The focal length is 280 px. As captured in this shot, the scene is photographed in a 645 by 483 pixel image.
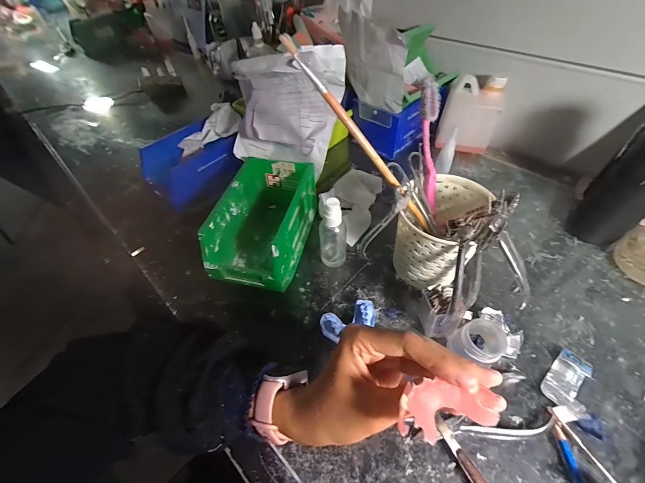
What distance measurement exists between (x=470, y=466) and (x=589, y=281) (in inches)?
10.81

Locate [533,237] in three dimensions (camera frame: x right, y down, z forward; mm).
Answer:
(302, -6, 395)

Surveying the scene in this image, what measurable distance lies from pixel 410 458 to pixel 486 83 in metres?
0.54

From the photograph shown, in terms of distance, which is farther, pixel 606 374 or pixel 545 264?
pixel 545 264

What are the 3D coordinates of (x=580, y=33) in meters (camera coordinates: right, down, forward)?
(0.553, -0.447, 0.591)

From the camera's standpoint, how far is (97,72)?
1.15 meters

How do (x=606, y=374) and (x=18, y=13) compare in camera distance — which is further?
(x=18, y=13)

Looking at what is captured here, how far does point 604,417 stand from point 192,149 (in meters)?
0.62

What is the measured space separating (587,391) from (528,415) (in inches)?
2.68

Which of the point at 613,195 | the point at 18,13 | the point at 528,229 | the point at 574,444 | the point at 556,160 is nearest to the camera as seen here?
the point at 574,444

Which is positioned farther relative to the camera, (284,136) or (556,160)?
(556,160)

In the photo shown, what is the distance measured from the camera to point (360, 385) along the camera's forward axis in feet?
0.60

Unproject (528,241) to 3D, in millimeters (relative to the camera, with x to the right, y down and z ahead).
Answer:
(292, 0, 391)

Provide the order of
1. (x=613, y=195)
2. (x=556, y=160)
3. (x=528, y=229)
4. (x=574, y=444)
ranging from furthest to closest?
1. (x=556, y=160)
2. (x=528, y=229)
3. (x=613, y=195)
4. (x=574, y=444)

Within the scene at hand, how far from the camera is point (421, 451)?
252 millimetres

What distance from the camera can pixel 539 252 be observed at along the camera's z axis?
37.7cm

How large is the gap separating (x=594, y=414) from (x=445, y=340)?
14.1 centimetres

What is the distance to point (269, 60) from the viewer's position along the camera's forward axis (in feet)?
1.07

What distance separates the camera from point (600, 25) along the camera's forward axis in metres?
0.56

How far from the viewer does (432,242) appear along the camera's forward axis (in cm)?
27.6

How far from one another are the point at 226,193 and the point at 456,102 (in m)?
0.42

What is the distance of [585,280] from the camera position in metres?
0.35

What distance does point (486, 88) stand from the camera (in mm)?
454
